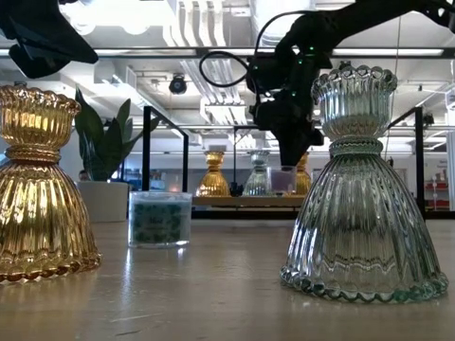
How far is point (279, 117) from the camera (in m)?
0.460
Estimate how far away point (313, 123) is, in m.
0.556
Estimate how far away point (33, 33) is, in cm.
33.6
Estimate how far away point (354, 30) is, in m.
0.536
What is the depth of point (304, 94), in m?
0.525
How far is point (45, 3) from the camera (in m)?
0.341
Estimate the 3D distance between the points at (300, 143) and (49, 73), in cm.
38.0
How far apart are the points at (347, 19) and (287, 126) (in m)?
0.207
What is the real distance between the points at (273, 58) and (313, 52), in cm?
7.3
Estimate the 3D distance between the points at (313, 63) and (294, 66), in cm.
3.3
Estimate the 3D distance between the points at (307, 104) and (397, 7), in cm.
20.7
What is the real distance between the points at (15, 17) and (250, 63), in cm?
34.4
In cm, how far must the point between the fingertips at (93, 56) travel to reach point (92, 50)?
0.7
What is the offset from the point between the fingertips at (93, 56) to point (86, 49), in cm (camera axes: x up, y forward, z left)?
0.5, -0.8, 0.3
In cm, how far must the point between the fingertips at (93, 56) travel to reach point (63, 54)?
3.3
